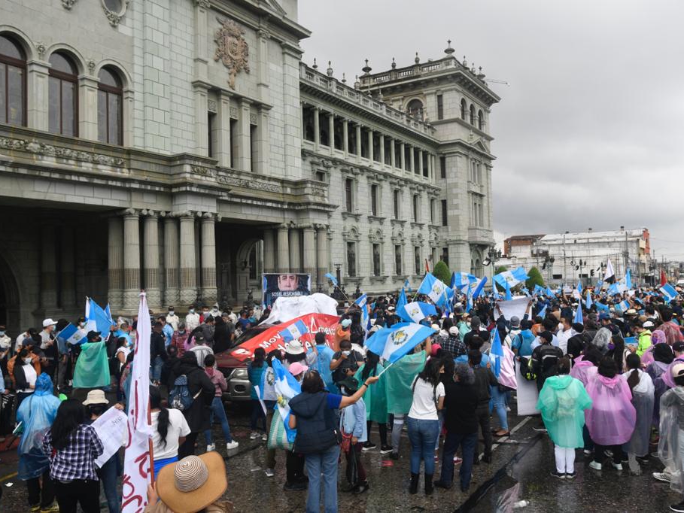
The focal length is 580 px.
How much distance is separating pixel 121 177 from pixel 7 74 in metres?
4.90

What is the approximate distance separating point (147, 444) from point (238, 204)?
70.3 feet

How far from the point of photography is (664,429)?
701 cm

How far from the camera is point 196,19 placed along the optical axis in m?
25.6

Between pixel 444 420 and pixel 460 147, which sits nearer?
pixel 444 420

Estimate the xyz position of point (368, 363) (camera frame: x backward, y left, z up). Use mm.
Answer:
(-8562, -386, -1571)

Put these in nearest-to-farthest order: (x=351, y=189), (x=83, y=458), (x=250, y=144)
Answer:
1. (x=83, y=458)
2. (x=250, y=144)
3. (x=351, y=189)

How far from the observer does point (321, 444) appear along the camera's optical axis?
243 inches

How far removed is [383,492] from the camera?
7.53 m

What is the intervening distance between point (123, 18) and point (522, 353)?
2070 cm

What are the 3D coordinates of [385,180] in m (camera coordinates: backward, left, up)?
(-46.40, -3.47, 6.07)

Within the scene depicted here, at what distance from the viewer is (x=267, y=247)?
28.6 metres

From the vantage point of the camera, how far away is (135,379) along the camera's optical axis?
455 cm

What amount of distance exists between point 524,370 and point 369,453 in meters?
2.82

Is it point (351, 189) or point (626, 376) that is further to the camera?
point (351, 189)

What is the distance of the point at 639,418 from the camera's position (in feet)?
26.5

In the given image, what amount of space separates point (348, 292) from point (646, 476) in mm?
33015

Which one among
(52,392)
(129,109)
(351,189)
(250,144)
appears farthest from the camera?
(351,189)

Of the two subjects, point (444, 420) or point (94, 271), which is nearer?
point (444, 420)

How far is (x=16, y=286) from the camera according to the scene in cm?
2181

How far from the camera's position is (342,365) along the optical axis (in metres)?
9.09

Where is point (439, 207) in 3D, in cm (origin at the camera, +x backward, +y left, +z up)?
(-5446, -912, 459)

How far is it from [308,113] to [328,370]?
105 ft
